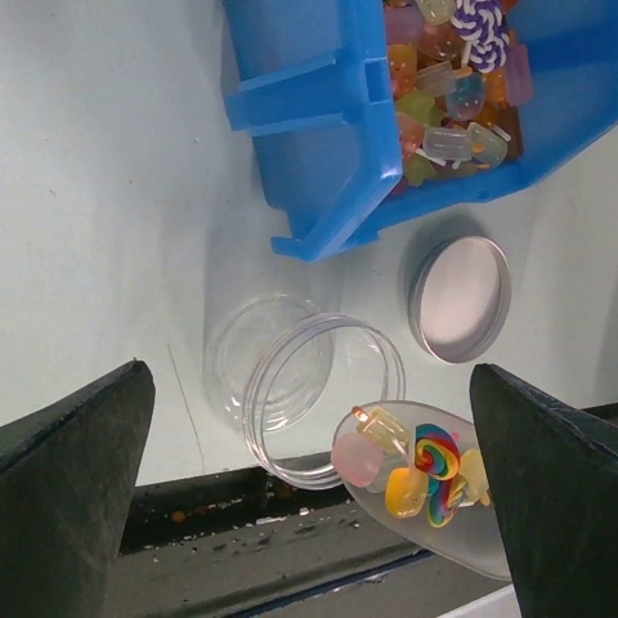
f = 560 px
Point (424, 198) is 5 cm above the work surface.
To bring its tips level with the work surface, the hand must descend 14 cm.
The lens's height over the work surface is 26 cm.
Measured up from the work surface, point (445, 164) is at 5 cm.
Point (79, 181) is 0 cm above the work surface.
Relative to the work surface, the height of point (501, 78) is 6 cm.
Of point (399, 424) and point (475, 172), point (399, 424) is higher.
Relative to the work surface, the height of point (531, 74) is 7 cm.
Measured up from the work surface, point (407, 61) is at 5 cm.
